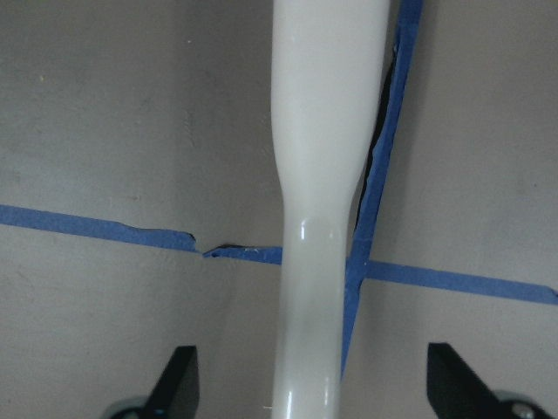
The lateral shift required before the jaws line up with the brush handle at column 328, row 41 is 0.003 meters right.
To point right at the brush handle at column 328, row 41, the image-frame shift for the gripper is up.
